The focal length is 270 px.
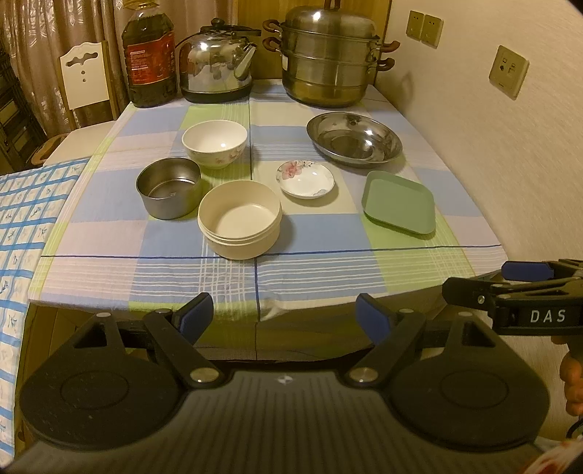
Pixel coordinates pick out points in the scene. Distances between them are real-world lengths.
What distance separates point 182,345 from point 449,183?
0.61m

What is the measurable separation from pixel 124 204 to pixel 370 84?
36.27 inches

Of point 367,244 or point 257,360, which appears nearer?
point 367,244

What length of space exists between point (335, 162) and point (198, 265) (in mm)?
337

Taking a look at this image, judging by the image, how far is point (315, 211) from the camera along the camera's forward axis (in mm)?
440

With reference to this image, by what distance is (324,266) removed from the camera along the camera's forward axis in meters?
0.37

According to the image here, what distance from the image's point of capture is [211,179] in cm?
48.4

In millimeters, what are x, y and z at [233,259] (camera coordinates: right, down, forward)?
(-71, 38, 368)

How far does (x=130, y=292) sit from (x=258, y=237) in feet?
0.64

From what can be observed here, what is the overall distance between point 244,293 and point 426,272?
0.877ft

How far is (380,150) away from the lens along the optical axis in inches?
21.90

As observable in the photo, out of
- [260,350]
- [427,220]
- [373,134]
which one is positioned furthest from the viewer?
[260,350]

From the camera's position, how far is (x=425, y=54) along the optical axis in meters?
0.56

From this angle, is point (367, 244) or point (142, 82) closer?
point (367, 244)

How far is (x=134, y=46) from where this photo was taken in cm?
51.9

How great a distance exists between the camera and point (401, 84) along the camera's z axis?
28.27 inches

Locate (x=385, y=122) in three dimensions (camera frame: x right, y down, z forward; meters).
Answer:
(0.279, -0.302, 0.677)

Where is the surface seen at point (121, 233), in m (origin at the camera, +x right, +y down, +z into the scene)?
(-0.264, 0.004, 0.383)

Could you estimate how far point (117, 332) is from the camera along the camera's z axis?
0.07m

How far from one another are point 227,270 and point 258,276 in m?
0.04

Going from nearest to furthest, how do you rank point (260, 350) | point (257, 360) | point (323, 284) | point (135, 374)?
point (135, 374)
point (323, 284)
point (260, 350)
point (257, 360)

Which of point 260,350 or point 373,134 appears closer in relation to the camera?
point 373,134

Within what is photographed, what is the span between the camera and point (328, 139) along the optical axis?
577 millimetres
